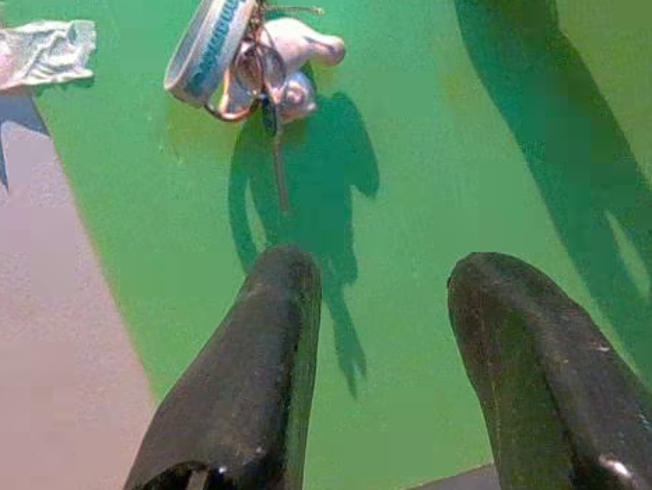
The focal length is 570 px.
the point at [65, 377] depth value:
29.1 centimetres
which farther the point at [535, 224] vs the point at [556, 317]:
The point at [535, 224]
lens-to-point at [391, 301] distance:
29.1 centimetres
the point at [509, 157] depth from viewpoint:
27.5 centimetres
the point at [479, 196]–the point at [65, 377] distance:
22.4 centimetres
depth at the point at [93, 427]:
30.4 centimetres
